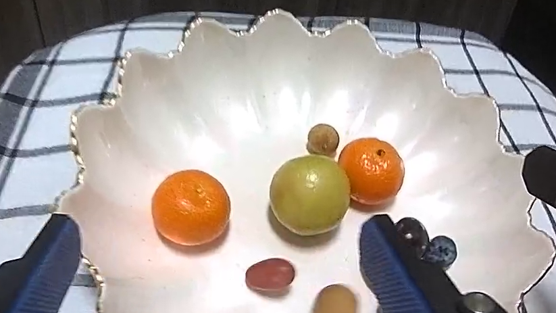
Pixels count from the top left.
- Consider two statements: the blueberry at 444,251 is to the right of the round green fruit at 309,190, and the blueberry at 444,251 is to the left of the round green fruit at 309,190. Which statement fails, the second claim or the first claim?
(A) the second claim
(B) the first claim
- (A)
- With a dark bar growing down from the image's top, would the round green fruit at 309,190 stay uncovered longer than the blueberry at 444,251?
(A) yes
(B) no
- (B)
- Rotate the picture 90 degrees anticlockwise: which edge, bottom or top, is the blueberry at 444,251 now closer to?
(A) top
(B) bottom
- (A)
